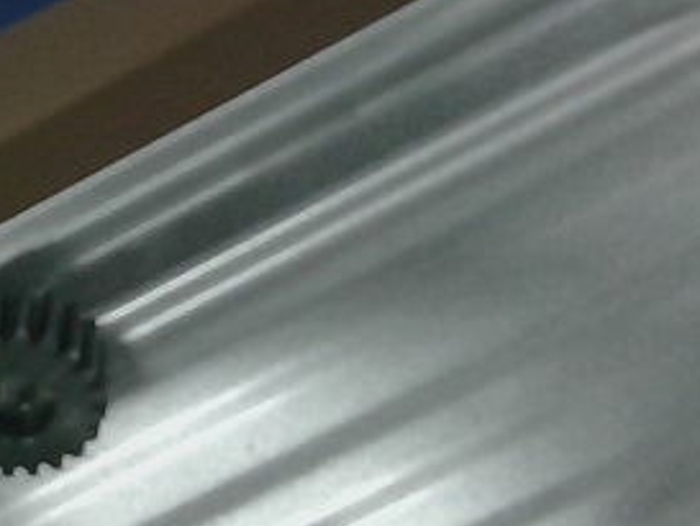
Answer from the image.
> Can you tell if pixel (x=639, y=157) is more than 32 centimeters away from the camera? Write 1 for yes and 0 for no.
0
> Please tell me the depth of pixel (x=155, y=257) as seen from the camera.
~15.4 centimeters
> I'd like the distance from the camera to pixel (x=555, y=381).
~16.1 centimeters
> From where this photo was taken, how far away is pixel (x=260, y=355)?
~15.7 centimeters
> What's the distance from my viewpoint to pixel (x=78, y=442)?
~14.7 centimeters
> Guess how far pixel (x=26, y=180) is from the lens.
~15.3 centimeters
